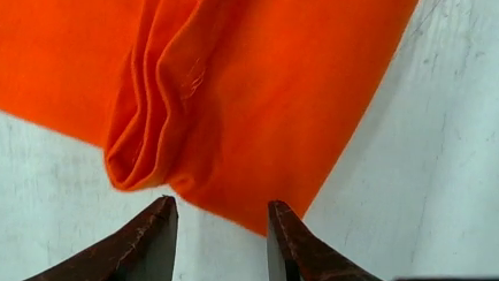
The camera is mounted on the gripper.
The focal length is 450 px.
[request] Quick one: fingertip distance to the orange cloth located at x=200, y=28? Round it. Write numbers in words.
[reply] Two inches
